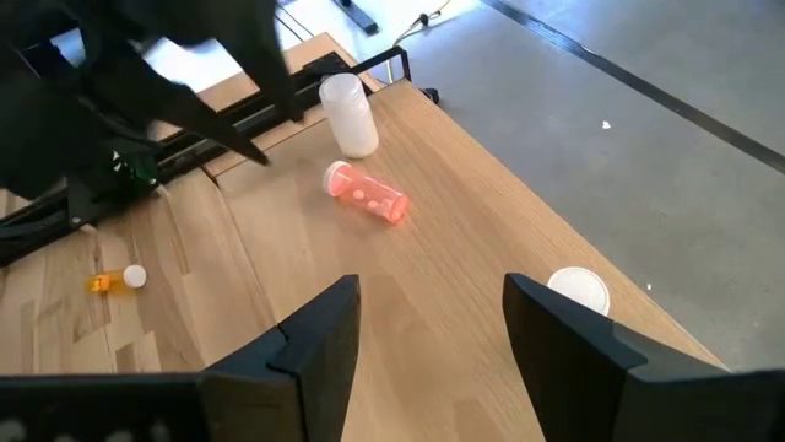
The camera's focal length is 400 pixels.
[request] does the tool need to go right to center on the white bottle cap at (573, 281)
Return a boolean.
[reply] True
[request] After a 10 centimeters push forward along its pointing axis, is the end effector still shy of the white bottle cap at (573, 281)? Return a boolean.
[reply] False
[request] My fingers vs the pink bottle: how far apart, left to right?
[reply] Approximately 5.3 centimeters to the left.
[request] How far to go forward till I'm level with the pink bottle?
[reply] Still 20.8 centimeters.
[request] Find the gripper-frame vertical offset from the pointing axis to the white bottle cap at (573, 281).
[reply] Move 3.3 centimeters down.
